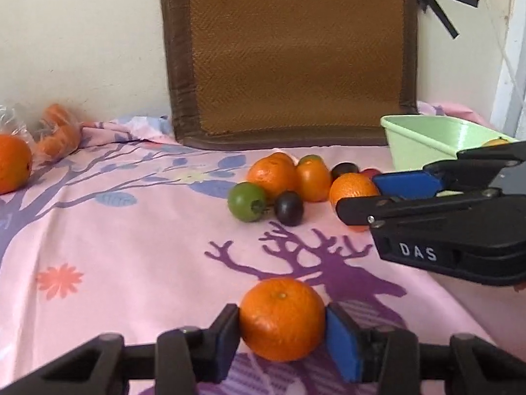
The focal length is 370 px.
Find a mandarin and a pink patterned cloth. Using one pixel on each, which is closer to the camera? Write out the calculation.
Mandarin: at (282, 318), depth ≈ 13.1 cm
Pink patterned cloth: at (83, 283), depth ≈ 19.5 cm
Compare the depths: 13.1 < 19.5
Closer to the camera: mandarin
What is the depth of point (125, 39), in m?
0.408
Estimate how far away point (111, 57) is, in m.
0.412
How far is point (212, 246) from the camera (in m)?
0.241
